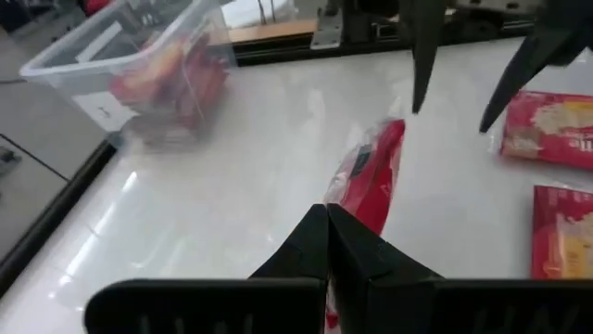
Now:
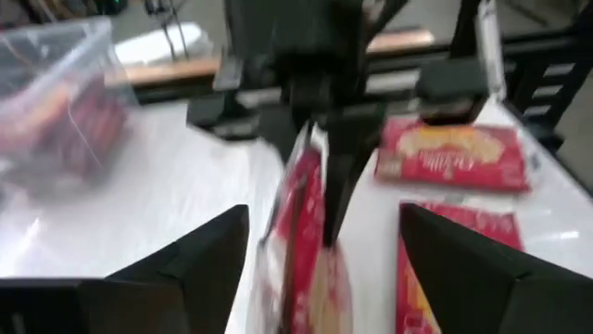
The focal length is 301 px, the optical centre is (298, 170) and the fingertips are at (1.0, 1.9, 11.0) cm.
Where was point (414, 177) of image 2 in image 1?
[556, 159]
